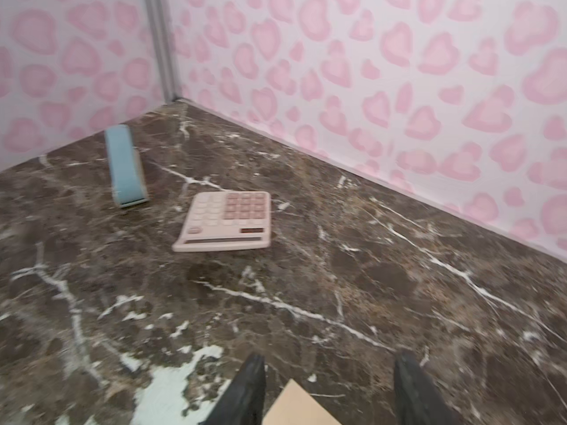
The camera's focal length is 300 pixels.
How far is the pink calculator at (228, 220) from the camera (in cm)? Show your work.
Real size ≈ 12.0 cm
Edge pixels: (184, 222), (270, 220)
Size in the image = √((270 - 184)² + (222 - 220)²) = 86 px
Depth = focal length × real size / size in the image = 300 × 12.0 / 86 = 41.9 cm
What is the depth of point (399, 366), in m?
0.085
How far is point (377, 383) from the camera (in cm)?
31.8
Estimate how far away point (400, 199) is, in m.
0.558
